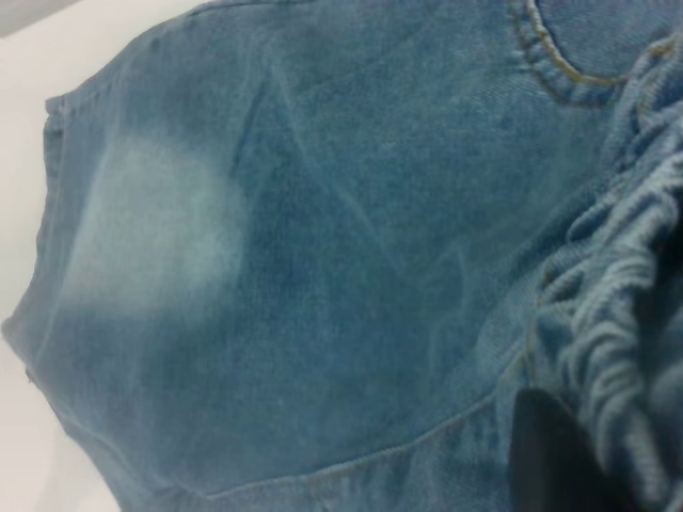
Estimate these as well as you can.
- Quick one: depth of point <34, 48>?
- 57.8 cm
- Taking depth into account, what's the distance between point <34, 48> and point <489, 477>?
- 55.3 cm
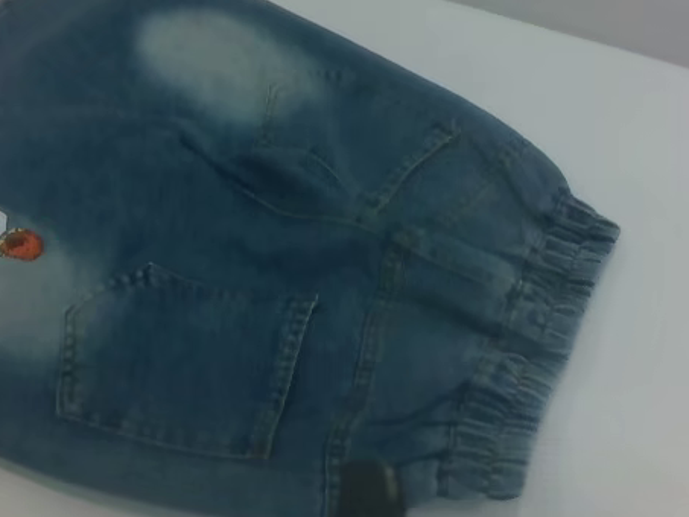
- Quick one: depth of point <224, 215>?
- 56.2 cm
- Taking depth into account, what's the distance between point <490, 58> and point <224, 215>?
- 29.1 cm
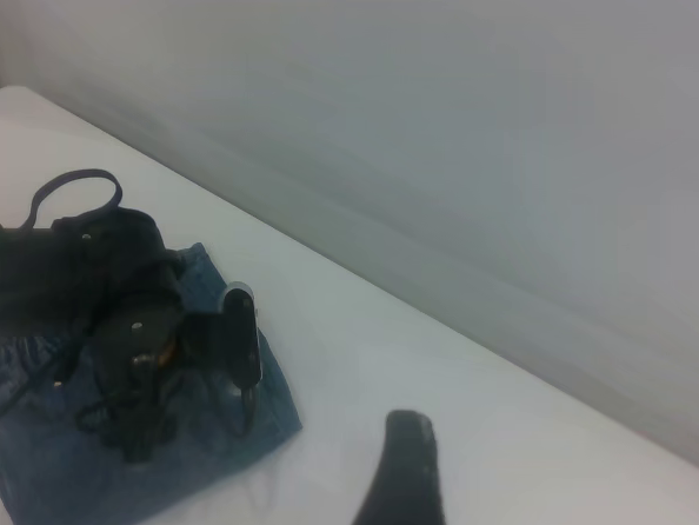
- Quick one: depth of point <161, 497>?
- 63.2 cm
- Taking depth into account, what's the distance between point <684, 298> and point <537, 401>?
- 17.6 cm
